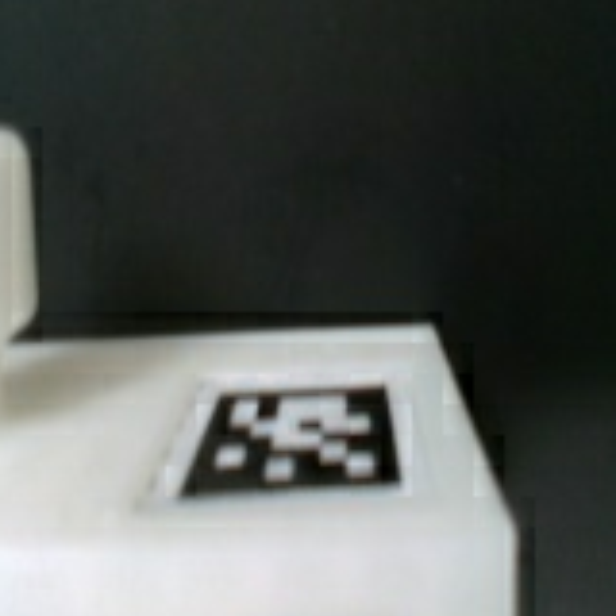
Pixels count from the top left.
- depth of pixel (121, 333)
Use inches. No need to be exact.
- 4 inches
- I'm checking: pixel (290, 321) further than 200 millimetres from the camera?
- no
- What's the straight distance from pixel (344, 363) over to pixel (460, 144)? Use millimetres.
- 25 millimetres
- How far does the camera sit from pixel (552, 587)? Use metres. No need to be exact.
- 0.09 metres
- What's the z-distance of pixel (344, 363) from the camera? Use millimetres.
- 75 millimetres
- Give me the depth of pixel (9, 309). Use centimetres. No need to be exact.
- 6 centimetres
